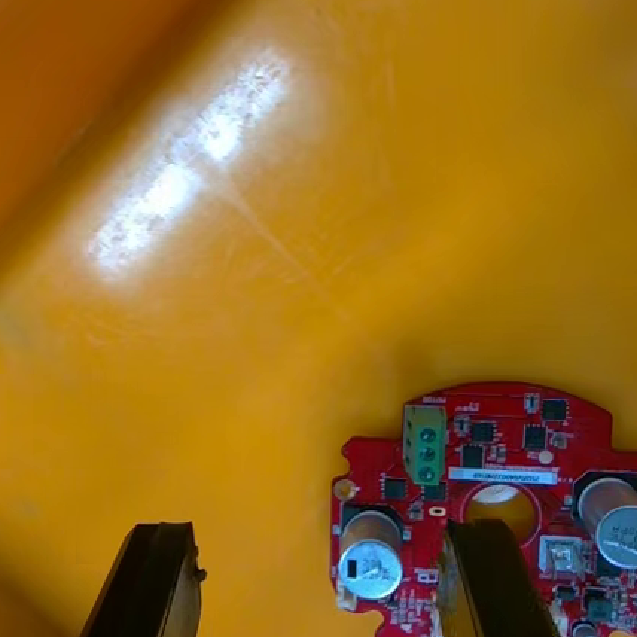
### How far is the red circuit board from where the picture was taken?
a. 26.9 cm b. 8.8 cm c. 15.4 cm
c

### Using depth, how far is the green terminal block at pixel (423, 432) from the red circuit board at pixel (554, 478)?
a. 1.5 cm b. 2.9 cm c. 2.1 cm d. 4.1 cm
d

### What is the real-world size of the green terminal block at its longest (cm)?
2.0 cm.

